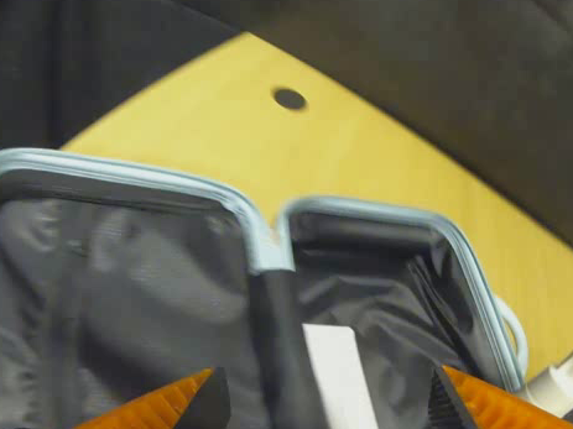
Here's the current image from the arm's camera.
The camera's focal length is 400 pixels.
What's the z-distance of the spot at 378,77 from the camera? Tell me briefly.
22.9in or so.
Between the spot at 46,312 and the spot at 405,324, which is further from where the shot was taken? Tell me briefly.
Farther: the spot at 405,324
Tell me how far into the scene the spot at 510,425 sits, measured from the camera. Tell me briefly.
3.3in, roughly.
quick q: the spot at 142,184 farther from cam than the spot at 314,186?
no
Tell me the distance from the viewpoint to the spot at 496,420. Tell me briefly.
It's roughly 3.5in from the lens.
